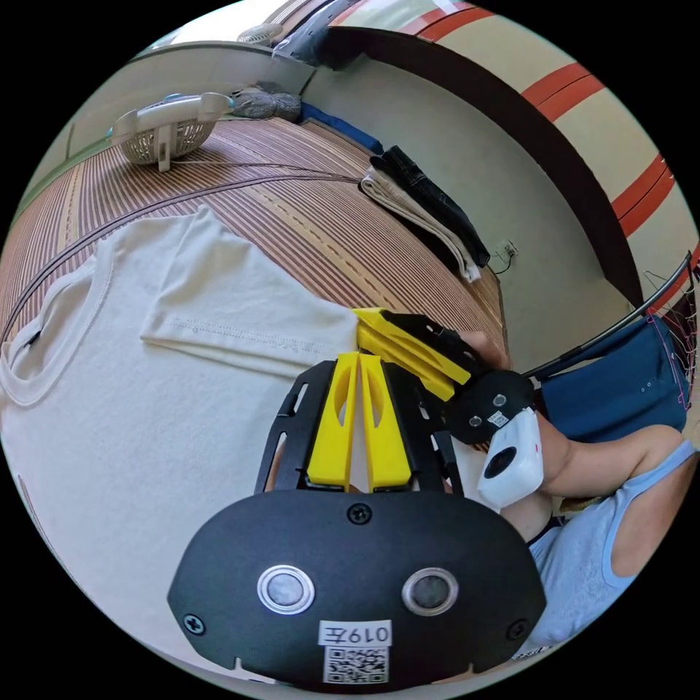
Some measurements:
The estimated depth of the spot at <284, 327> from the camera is 27 centimeters.
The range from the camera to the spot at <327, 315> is 30 centimeters.
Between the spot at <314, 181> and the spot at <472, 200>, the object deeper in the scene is the spot at <472, 200>.
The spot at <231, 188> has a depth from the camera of 34 centimeters.
